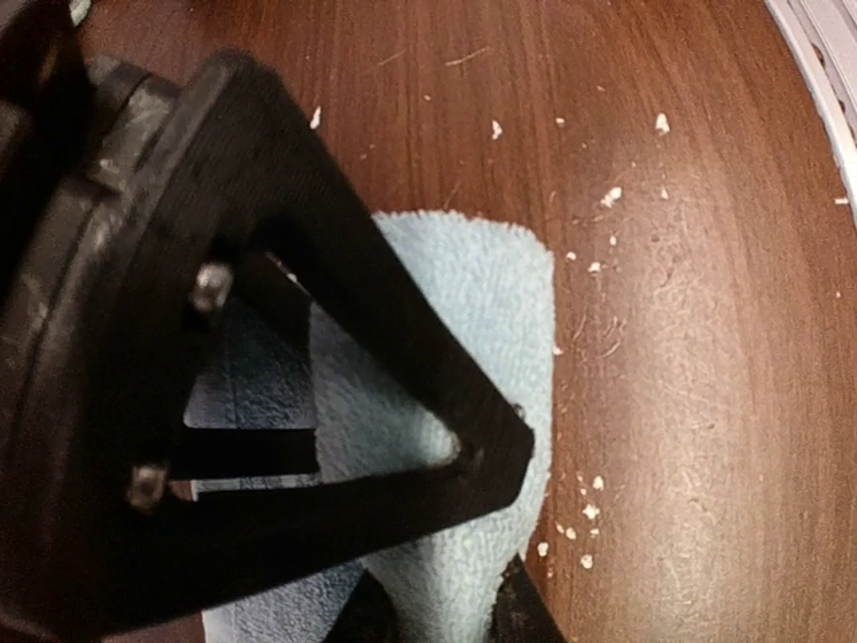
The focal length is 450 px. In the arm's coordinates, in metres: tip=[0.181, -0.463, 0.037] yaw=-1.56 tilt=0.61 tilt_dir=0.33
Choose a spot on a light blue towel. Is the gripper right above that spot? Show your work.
Light blue towel: at (484, 273)
Going straight down, the gripper lands at: (444, 568)
Gap right in the picture ~ 0.012 m
Gap up in the picture ~ 0.060 m
Picture right, in the arm's axes = (cos(yaw), sin(yaw)) = (cos(-1.56), sin(-1.56)) = (0.011, -1.000)
Picture up, in the arm's axes = (-sin(yaw), cos(yaw)) = (1.000, 0.011)
Move = gap right * picture right + gap up * picture up = 0.012 * (0.011, -1.000) + 0.060 * (1.000, 0.011) = (0.060, -0.011) m
Target = tip + move = (0.181, -0.463) + (0.060, -0.011) = (0.241, -0.474) m
Length of the move = sqrt(0.060**2 + (-0.011)**2) = 0.061 m
Lined up (within 0.02 m)? 0.061 >= 0.02, so no
